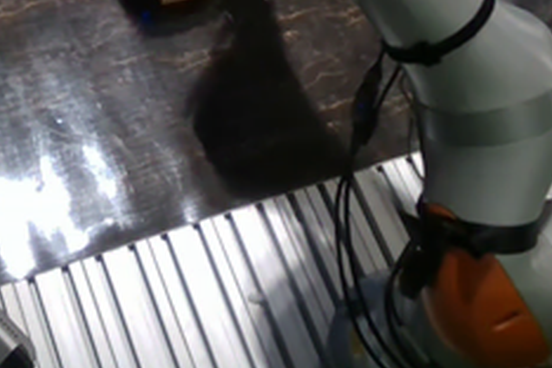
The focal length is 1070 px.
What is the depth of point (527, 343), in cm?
95.0
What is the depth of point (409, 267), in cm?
101.2
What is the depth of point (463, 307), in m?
0.953
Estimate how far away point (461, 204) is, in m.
0.949
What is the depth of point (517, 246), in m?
0.936
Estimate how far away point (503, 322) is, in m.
0.945
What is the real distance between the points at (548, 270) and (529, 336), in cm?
6.1
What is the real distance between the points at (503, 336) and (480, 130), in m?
0.187
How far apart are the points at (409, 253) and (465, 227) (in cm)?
8.3
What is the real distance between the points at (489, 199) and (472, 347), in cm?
13.9
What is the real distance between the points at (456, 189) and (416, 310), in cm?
13.0
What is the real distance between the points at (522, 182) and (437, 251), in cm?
10.1
